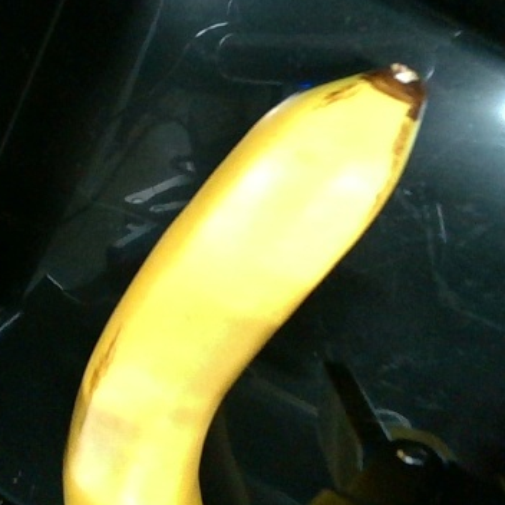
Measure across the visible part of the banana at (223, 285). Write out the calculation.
Real size ≈ 3.5 cm
Opposite edges: (155, 247), (285, 320)
Apparent size = √((285 − 155)² + (320 − 247)²) = 149 px
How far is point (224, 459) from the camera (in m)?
0.18
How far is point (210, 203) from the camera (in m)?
0.12
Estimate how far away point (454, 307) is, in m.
0.15
